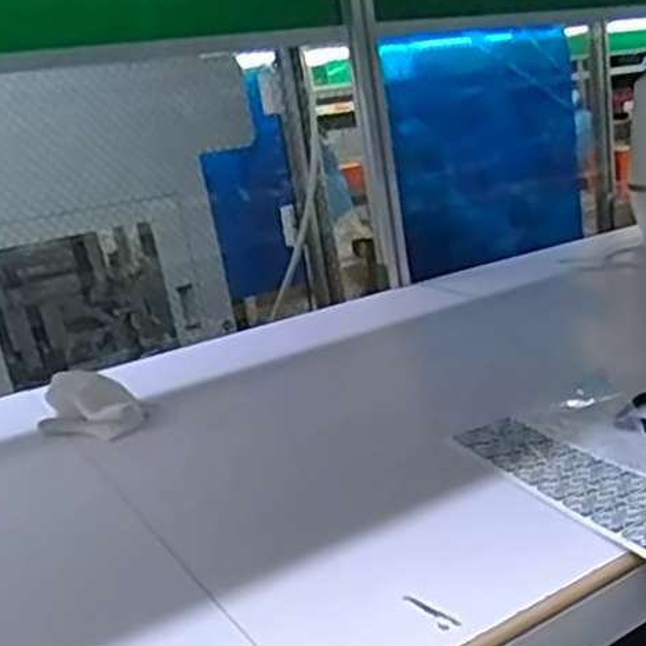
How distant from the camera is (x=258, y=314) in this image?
7.842 ft

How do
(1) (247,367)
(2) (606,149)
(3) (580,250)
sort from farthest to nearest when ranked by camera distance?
1. (2) (606,149)
2. (3) (580,250)
3. (1) (247,367)

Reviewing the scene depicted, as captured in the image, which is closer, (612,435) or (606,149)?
(612,435)

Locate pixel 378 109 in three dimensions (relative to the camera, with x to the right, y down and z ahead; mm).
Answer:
(101, -363, 1496)

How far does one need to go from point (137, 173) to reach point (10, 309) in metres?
0.469

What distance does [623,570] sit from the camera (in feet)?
1.902

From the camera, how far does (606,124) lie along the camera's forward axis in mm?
2358

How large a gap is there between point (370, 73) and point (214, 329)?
3.480ft

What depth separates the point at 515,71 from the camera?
2111 mm

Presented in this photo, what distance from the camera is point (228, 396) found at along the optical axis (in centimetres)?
112.3

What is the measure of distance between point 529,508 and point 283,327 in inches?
28.13

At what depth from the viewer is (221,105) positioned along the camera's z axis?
224.0 cm

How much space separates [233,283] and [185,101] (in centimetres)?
46.9

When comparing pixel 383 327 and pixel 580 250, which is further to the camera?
pixel 580 250

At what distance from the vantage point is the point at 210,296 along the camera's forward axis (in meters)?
2.357

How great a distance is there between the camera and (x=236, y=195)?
2321mm

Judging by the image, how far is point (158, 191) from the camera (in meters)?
2.308

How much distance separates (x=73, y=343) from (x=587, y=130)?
5.032 ft

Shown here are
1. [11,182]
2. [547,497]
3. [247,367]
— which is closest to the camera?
[547,497]

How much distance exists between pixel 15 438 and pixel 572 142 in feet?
5.486

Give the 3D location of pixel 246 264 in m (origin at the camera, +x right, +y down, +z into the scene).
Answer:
(-0.194, -0.151, 2.342)

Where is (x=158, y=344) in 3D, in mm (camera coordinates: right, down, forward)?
(-454, 66, 2514)

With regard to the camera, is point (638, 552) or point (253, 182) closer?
point (638, 552)
